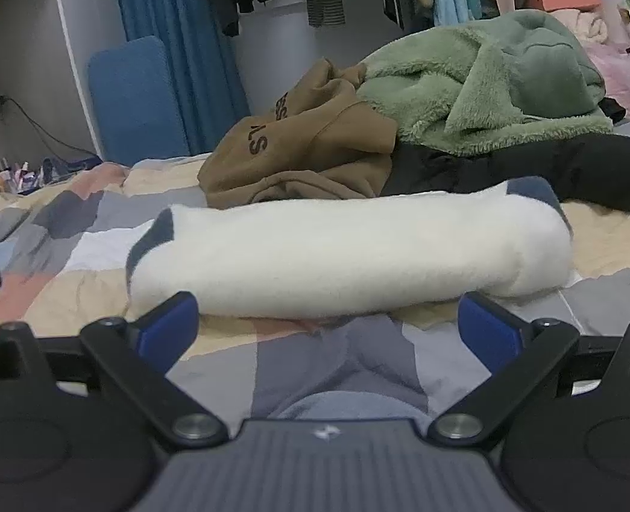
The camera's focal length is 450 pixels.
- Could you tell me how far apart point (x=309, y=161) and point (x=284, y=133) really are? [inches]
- Approximately 2.6 in.
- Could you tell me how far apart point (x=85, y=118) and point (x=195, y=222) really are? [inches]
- Approximately 56.6 in.
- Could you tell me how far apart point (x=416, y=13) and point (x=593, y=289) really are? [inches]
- Approximately 65.3 in.
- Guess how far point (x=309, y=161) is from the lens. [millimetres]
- Approximately 700 mm.
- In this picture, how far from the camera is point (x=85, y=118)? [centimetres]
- Approximately 164.0 cm.
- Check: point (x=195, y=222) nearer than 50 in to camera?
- Yes.
